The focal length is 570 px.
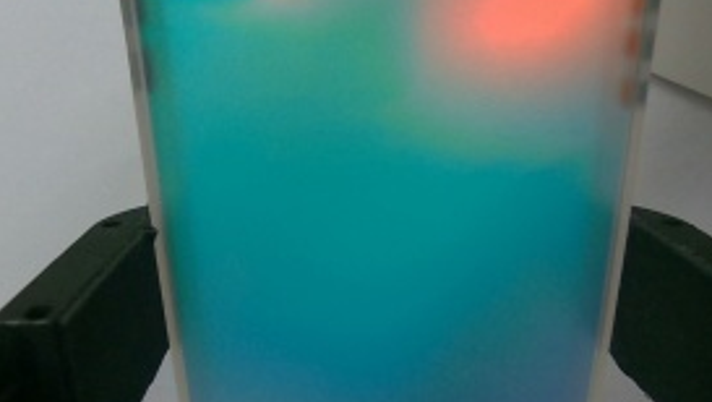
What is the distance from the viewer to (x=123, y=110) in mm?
274

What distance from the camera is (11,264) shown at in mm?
225

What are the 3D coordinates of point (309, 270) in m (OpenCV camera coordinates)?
(-0.007, 0.010, 0.082)

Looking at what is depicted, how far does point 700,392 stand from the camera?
3.11 inches

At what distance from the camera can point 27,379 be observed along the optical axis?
0.065 metres

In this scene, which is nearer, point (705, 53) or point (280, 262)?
point (280, 262)

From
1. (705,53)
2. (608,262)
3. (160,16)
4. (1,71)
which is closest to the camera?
(160,16)

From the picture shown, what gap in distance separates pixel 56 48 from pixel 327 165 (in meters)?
0.292

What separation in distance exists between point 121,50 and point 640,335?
28.9cm

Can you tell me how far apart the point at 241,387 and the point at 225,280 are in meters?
0.020

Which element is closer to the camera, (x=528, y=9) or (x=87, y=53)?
(x=528, y=9)

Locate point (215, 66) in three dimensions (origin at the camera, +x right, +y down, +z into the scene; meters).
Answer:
(-0.018, -0.017, 0.070)

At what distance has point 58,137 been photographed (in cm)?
26.5

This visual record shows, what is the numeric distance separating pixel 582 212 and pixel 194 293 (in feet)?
0.191

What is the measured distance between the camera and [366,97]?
0.072 m

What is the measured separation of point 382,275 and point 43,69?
11.22 inches

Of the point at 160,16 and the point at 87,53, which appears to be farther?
the point at 87,53

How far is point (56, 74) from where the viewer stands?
0.959 feet

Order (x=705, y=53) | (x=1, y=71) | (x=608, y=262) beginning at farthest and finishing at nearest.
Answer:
(x=1, y=71)
(x=705, y=53)
(x=608, y=262)

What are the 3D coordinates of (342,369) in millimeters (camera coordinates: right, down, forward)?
(-2, 26, 89)

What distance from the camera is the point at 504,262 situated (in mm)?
84

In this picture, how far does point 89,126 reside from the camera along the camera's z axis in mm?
269

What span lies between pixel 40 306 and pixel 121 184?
19.3cm
